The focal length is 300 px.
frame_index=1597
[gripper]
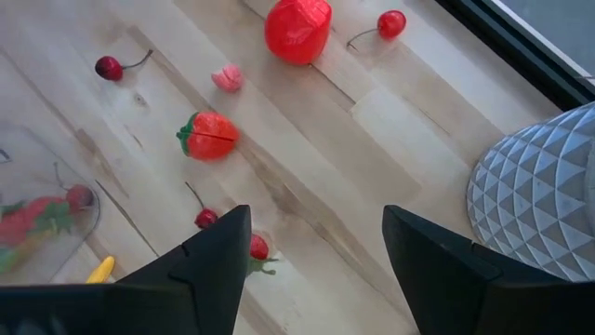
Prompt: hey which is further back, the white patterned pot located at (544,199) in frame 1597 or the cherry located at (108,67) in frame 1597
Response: the cherry

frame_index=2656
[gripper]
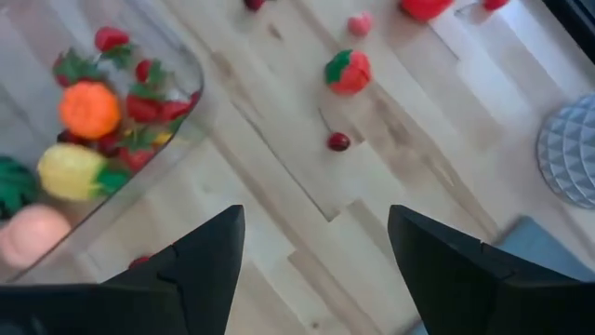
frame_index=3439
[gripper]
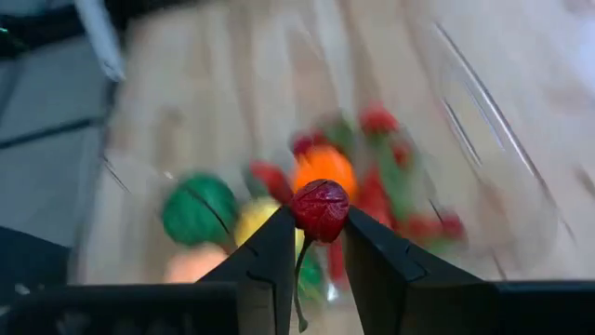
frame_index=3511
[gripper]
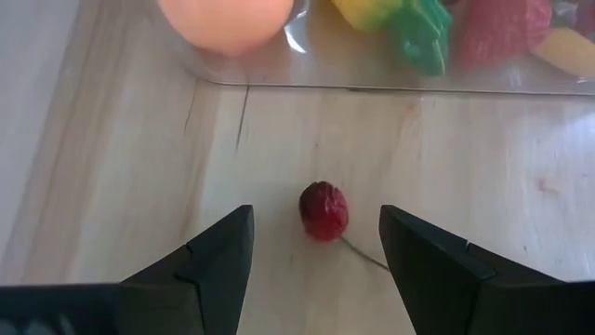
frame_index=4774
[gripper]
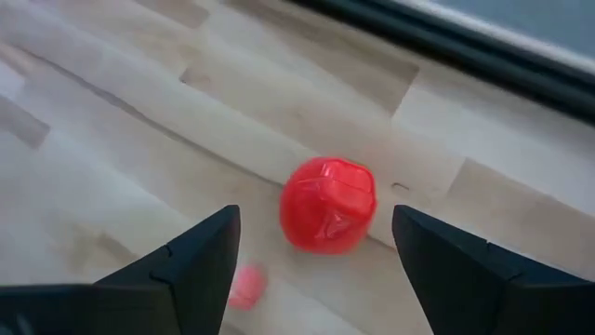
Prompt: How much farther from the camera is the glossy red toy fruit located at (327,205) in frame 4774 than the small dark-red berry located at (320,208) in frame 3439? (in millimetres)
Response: 62 millimetres

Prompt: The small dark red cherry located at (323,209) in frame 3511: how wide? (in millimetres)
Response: 18 millimetres

